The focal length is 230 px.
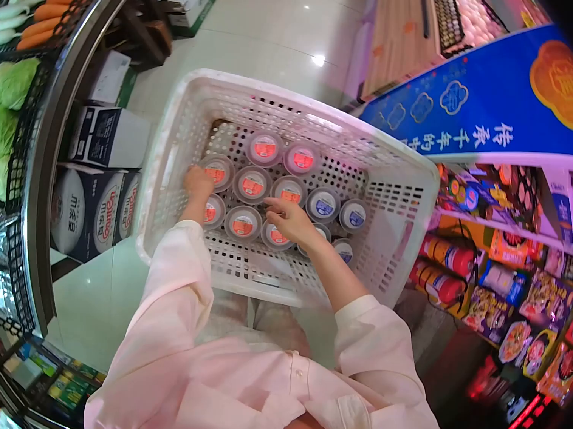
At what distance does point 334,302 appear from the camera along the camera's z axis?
366mm

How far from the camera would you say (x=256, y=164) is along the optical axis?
1.926 ft

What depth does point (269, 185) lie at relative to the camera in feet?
1.937

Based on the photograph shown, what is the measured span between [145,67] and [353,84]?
1.117m

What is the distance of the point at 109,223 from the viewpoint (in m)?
0.793

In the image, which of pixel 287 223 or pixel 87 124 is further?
pixel 87 124

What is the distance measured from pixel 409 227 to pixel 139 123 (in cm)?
117.1

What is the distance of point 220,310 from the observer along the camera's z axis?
60.5 centimetres

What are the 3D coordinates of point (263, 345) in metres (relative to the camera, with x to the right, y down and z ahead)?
(-0.043, 0.272, 0.426)

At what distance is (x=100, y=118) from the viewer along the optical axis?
646 mm

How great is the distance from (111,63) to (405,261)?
4.333ft

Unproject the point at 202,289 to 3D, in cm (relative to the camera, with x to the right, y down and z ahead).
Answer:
(-10.2, 9.2, 26.1)

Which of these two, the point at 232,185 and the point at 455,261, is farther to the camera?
the point at 455,261

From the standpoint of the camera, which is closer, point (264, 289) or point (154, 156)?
point (154, 156)

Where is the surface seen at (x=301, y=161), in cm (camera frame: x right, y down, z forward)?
(4.0, -13.5, 58.2)

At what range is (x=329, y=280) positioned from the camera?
0.364 m

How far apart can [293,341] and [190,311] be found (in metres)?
0.398

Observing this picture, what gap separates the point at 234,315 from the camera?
2.011ft

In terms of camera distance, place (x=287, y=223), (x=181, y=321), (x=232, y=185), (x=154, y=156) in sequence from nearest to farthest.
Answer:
(x=181, y=321), (x=154, y=156), (x=287, y=223), (x=232, y=185)

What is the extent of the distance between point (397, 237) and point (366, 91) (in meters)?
0.677

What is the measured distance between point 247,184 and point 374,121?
0.563m

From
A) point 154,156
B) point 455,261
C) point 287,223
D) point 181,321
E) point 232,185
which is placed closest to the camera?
point 181,321

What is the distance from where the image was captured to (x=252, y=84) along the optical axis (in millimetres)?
343
